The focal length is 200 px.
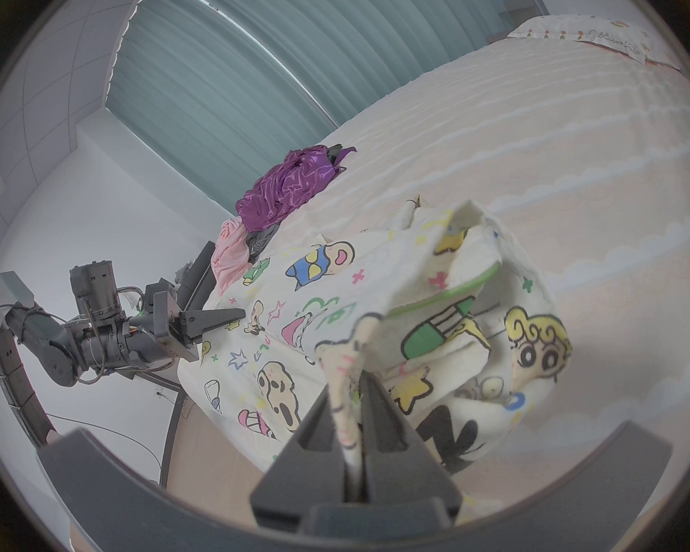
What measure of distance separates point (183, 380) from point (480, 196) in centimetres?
76.2

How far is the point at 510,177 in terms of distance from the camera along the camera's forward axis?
0.127 metres

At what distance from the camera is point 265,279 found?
0.194m

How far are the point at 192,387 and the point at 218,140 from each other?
2003 mm

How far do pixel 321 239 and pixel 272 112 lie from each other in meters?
1.621

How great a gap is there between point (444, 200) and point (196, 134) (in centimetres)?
228.5

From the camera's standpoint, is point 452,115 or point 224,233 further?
point 224,233

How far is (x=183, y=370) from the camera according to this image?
1.521 ft

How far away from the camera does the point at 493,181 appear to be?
0.137 m

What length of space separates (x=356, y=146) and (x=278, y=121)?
1.303 m

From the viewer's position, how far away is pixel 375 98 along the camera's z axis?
42.46 inches

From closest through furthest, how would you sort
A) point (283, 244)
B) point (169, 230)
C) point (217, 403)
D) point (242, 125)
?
point (217, 403) < point (283, 244) < point (242, 125) < point (169, 230)

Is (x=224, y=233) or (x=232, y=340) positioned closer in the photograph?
(x=232, y=340)

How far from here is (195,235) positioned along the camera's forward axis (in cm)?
188.8

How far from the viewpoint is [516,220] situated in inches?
4.21

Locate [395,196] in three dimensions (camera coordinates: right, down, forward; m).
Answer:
(0.060, -0.094, 0.222)

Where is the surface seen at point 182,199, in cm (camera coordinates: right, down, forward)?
(-181.6, -84.0, 174.8)

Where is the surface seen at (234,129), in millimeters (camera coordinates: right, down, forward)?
(-964, -1258, 1331)

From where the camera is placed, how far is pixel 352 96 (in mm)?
1091

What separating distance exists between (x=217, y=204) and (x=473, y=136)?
8.543 feet

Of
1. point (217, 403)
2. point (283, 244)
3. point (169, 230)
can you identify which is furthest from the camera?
point (169, 230)

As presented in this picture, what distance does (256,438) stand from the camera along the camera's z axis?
152mm

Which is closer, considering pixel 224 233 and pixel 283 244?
pixel 283 244
